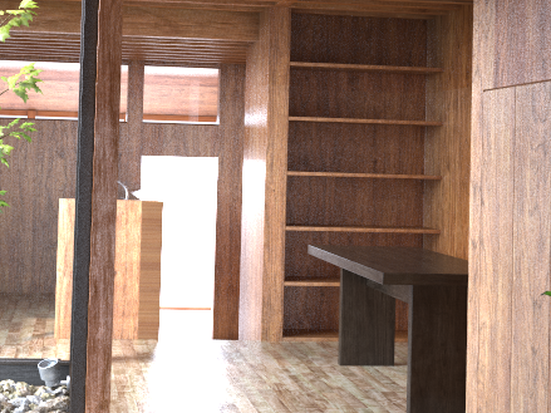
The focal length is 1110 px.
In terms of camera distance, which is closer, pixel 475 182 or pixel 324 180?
pixel 475 182

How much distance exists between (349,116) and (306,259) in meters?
1.09

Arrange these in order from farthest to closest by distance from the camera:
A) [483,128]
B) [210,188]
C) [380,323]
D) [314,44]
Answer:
1. [210,188]
2. [314,44]
3. [380,323]
4. [483,128]

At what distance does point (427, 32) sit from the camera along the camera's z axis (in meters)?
8.23

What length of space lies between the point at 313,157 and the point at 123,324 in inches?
71.7

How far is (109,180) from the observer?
15.0 ft

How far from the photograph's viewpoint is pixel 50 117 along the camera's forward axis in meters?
9.89

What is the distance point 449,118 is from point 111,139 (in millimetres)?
3700

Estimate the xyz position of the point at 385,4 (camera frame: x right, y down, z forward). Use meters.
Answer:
(0.74, -1.36, 7.43)

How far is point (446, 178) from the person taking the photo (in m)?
7.81

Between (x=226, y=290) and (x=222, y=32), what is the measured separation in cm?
298

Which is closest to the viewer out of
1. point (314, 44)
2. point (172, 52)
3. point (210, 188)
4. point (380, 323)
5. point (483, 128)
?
point (483, 128)

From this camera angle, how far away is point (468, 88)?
291 inches

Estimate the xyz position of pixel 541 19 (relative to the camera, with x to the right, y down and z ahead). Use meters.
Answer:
(1.01, -0.71, 4.25)

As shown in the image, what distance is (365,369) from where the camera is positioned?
22.3 feet

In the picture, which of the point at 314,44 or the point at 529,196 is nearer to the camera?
the point at 529,196

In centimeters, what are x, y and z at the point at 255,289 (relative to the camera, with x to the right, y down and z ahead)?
(-15, 58, 795)

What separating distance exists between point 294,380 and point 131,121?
423 cm

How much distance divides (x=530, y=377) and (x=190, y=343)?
11.5 ft

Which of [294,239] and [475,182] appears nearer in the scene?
[475,182]

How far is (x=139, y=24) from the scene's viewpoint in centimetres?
789

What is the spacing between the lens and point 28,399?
6106 millimetres

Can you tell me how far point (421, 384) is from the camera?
5520mm
